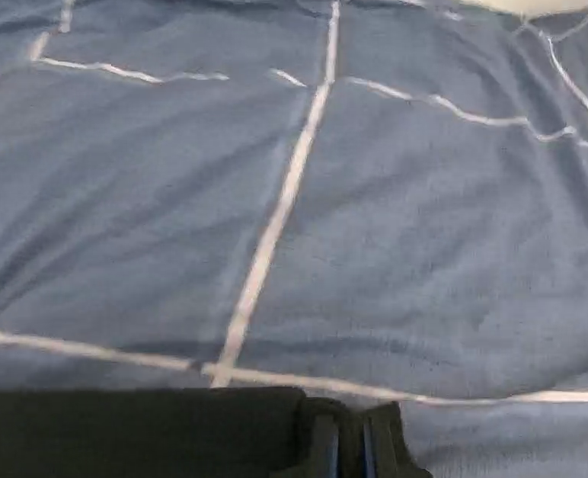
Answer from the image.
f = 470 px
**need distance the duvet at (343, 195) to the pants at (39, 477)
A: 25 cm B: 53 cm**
A

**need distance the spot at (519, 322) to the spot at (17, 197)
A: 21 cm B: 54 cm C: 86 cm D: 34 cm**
D

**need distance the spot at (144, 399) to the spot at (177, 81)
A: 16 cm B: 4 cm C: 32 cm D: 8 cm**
C

